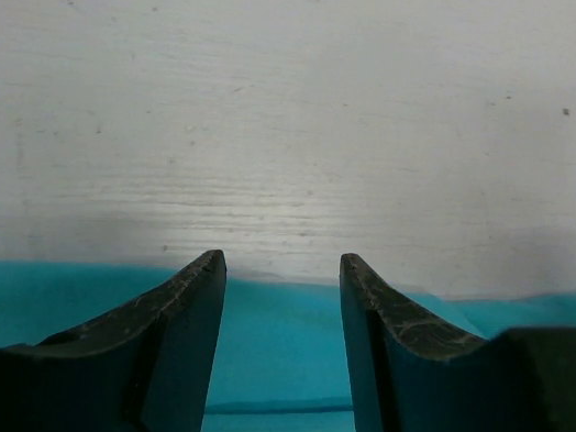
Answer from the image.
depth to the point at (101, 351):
2.6 inches
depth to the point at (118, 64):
8.1 inches
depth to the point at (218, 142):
8.7 inches
